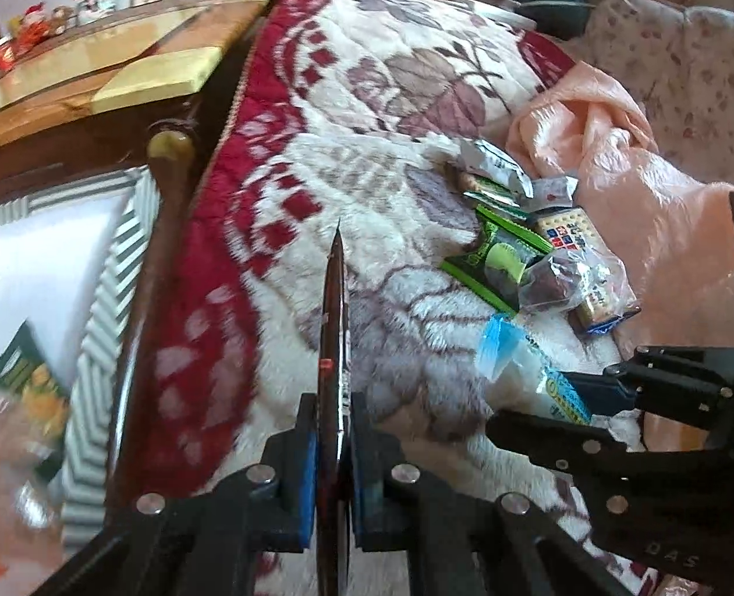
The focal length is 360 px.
<question>Tell me how far into the scene the spot at x=523, y=295 sits, measured from the camera. (in meters) Just the number.</question>
<answer>0.229</answer>
<question>how much deeper in the frame is the spot at x=544, y=225 than the spot at x=211, y=464
(in meters) Just the number.</question>
<answer>0.130</answer>
<question>how far apart the spot at x=544, y=225 and the spot at x=211, y=464
(in meters) Just the number.</question>
<answer>0.309</answer>
<question>Where along the depth axis is the spot at x=433, y=162, counting from the camera, in meters? Just the number.</question>
<answer>0.322</answer>
<question>How far do you reckon the spot at x=433, y=162 is from the spot at x=425, y=484, in meters? Just the number.</question>
<answer>0.306</answer>
<question>Could you check if the spot at x=170, y=156 is closer to the camera than 0.9 meters? (yes/no)</question>
<answer>Yes.</answer>
<question>I'd like the distance from the camera to the spot at x=425, y=484. (in meters) Just the number.</question>
<answer>0.074</answer>
